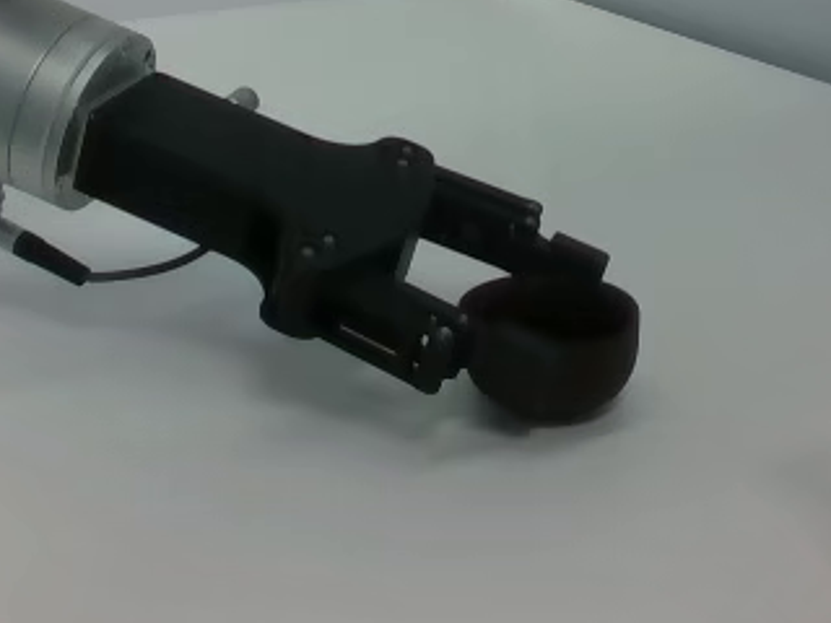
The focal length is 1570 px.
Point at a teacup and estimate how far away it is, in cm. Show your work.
Position in the image: (554, 346)
Endpoints: (468, 350), (637, 350)
Apparent size = 637 - 468 = 169 px
Actual size ~ 4.8 cm
Distance from the camera = focal length * actual size / apparent size = 1570 * 4.8 / 169 = 44.6 cm
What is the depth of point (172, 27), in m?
0.898
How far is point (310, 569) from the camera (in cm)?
36.7
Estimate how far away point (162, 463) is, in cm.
41.6
